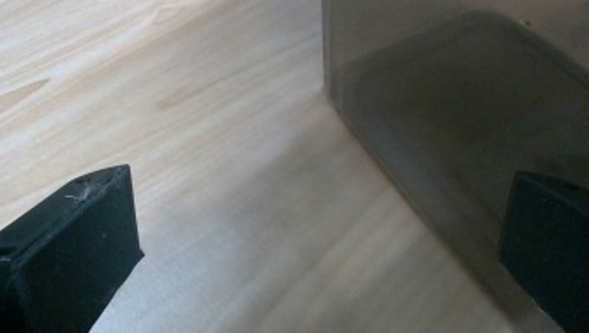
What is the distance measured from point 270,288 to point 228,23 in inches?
5.89

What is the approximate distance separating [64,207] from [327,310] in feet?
0.321

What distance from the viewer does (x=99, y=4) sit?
224mm

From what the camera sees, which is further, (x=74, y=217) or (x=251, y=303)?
(x=251, y=303)

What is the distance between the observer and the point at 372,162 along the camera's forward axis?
168mm

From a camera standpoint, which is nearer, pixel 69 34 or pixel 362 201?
pixel 362 201

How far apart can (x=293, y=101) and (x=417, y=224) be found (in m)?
0.080

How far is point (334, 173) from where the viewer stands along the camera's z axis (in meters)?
0.166

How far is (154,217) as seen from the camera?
6.06 inches

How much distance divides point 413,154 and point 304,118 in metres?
0.053

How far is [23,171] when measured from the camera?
0.538 feet

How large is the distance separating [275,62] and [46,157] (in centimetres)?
11.8

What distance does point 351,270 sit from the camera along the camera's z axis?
144 mm

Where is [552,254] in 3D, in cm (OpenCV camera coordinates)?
(4.9, 1.7, 7.4)

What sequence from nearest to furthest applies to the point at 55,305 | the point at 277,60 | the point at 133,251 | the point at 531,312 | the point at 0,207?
1. the point at 55,305
2. the point at 133,251
3. the point at 531,312
4. the point at 0,207
5. the point at 277,60

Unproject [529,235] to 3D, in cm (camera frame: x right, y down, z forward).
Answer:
(4.8, 1.4, 7.9)

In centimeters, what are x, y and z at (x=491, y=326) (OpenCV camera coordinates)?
(6.8, 5.6, 13.4)

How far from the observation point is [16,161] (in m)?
0.167

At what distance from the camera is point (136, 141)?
17.3cm

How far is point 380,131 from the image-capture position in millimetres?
167

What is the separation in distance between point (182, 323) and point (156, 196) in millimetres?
53

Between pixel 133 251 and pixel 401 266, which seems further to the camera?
pixel 401 266

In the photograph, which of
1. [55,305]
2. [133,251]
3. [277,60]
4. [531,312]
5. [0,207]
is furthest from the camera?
[277,60]
